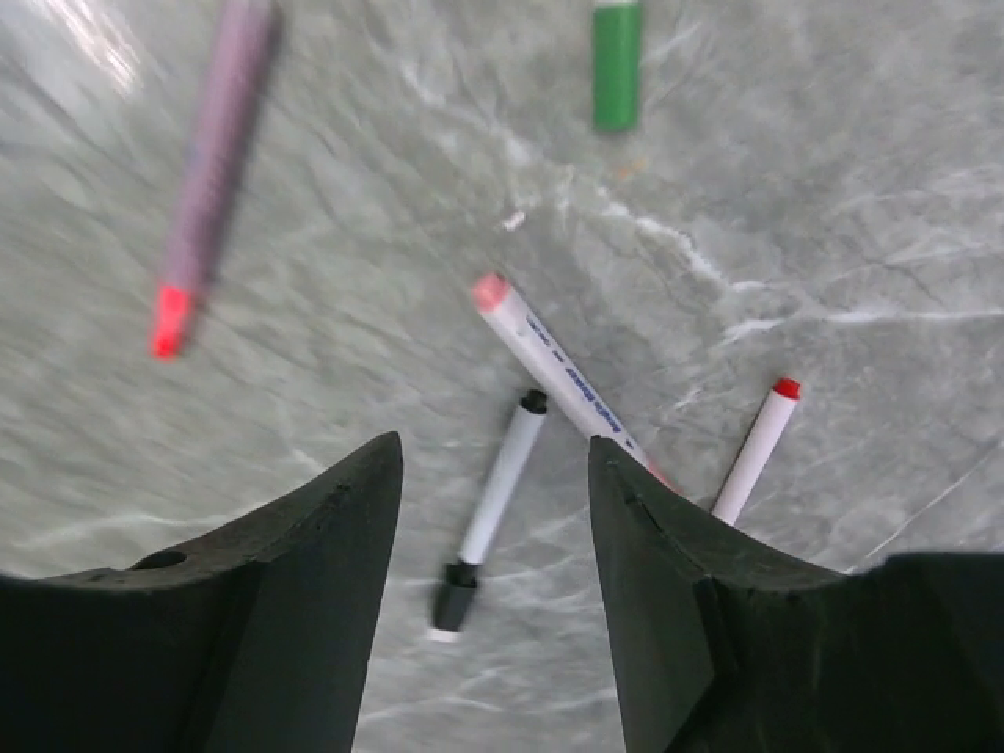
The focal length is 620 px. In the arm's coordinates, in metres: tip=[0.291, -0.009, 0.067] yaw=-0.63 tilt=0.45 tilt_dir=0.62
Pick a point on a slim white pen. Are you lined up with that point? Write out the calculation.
Slim white pen: pixel (499, 305)
Spot straight below the gripper: (472, 351)
Gap right in the picture ≈ 0.008 m
Gap up in the picture ≈ 0.019 m
Picture right, in the arm's axes = (cos(yaw), sin(yaw)) = (cos(-0.63), sin(-0.63)) = (0.808, -0.589)
Picture up, in the arm's axes = (-sin(yaw), cos(yaw)) = (0.589, 0.808)
Move = gap right × picture right + gap up × picture up = 0.008 × (0.808, -0.589) + 0.019 × (0.589, 0.808) = (0.018, 0.011) m
Target = tip + move = (0.291, -0.009) + (0.018, 0.011) = (0.309, 0.002) m
Distance to move = √(0.018² + 0.011²) = 0.021 m
Lined up (within 0.02 m)? 0.021 ≥ 0.02, so no
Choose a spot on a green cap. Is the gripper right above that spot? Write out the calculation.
Green cap: pixel (615, 50)
Spot straight below the gripper: (472, 351)
Gap right in the picture ≈ 0.040 m
Gap up in the picture ≈ 0.087 m
Picture right, in the arm's axes = (cos(yaw), sin(yaw)) = (cos(-0.63), sin(-0.63)) = (0.808, -0.589)
Picture up, in the arm's axes = (-sin(yaw), cos(yaw)) = (0.589, 0.808)
Move = gap right × picture right + gap up × picture up = 0.040 × (0.808, -0.589) + 0.087 × (0.589, 0.808) = (0.084, 0.047) m
Target = tip + move = (0.291, -0.009) + (0.084, 0.047) = (0.375, 0.038) m
Distance to move = √(0.084² + 0.047²) = 0.096 m
Lined up (within 0.02 m)? 0.096 ≥ 0.02, so no
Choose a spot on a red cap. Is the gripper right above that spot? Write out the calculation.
Red cap: pixel (173, 301)
Spot straight below the gripper: (472, 351)
Gap right in the picture ≈ -0.086 m
Gap up in the picture ≈ 0.024 m
Picture right, in the arm's axes = (cos(yaw), sin(yaw)) = (cos(-0.63), sin(-0.63)) = (0.808, -0.589)
Picture up, in the arm's axes = (-sin(yaw), cos(yaw)) = (0.589, 0.808)
Move = gap right × picture right + gap up × picture up = -0.086 × (0.808, -0.589) + 0.024 × (0.589, 0.808) = (-0.055, 0.070) m
Target = tip + move = (0.291, -0.009) + (-0.055, 0.070) = (0.236, 0.061) m
Distance to move = √((-0.055)² + 0.070²) = 0.089 m
Lined up (within 0.02 m)? 0.089 ≥ 0.02, so no
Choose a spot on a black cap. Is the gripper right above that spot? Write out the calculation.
Black cap: pixel (458, 587)
Spot straight below the gripper: (472, 351)
Gap right in the picture ≈ -0.009 m
Gap up in the picture ≈ -0.092 m
Picture right, in the arm's axes = (cos(yaw), sin(yaw)) = (cos(-0.63), sin(-0.63)) = (0.808, -0.589)
Picture up, in the arm's axes = (-sin(yaw), cos(yaw)) = (0.589, 0.808)
Move = gap right × picture right + gap up × picture up = -0.009 × (0.808, -0.589) + (-0.092) × (0.589, 0.808) = (-0.061, -0.069) m
Target = tip + move = (0.291, -0.009) + (-0.061, -0.069) = (0.230, -0.078) m
Distance to move = √((-0.061)² + (-0.069)²) = 0.092 m
Lined up (within 0.02 m)? 0.092 ≥ 0.02, so no
